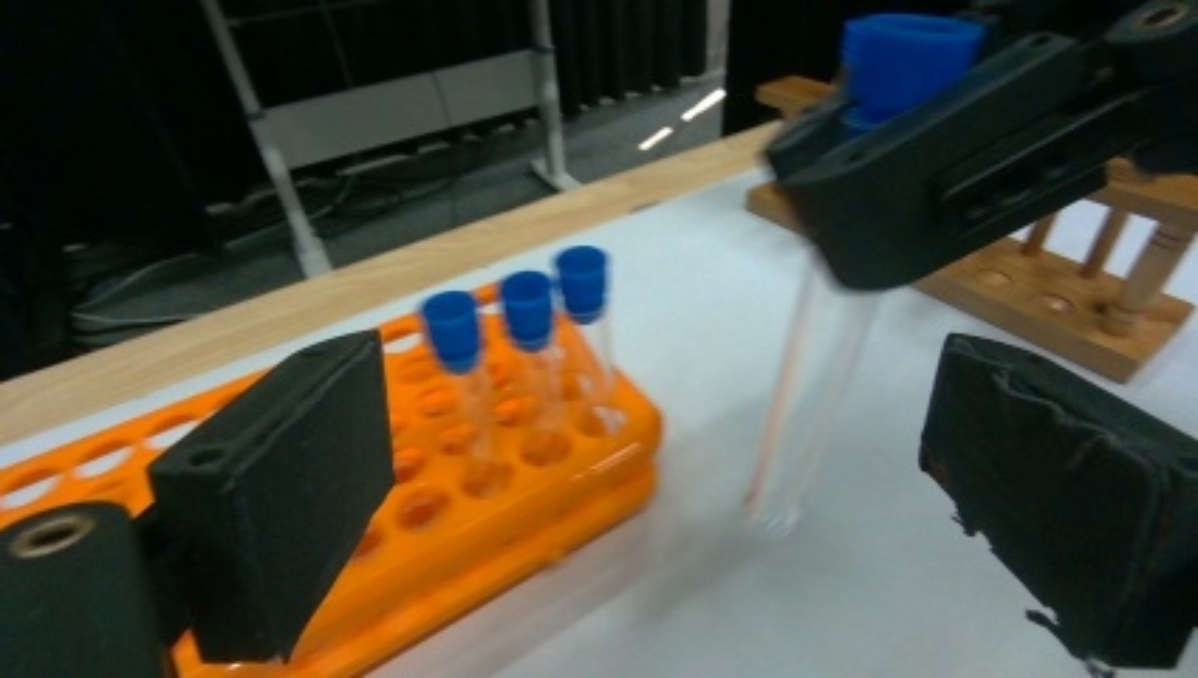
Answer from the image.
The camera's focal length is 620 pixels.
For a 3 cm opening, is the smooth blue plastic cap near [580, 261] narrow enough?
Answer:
yes
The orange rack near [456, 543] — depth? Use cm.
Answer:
18.9 cm
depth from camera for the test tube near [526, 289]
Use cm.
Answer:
17.0 cm
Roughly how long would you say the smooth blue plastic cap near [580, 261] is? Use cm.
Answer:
2.3 cm
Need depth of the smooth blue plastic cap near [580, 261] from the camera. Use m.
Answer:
0.179 m
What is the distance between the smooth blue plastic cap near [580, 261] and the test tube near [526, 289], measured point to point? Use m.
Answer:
0.020 m
